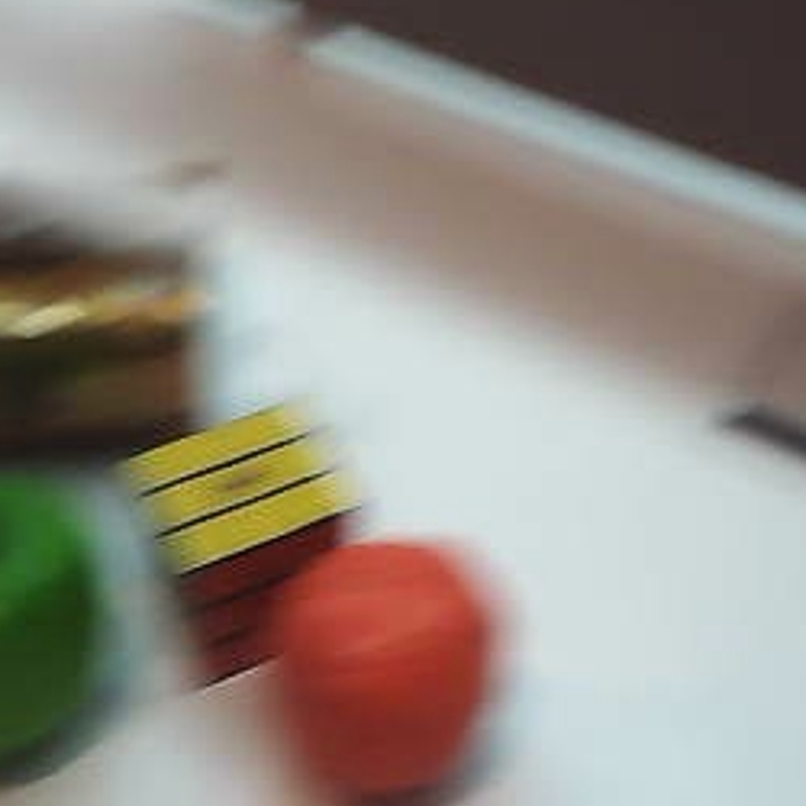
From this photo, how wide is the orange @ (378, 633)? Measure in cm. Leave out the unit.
6.4
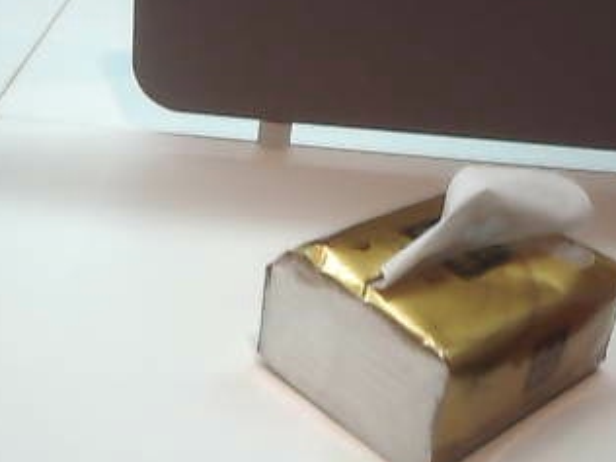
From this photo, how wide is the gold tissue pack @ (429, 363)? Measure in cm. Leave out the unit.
13.3
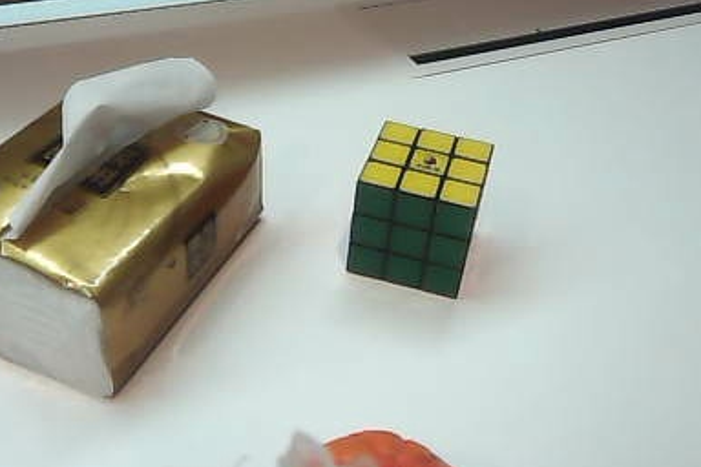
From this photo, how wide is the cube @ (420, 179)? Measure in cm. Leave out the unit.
5.5
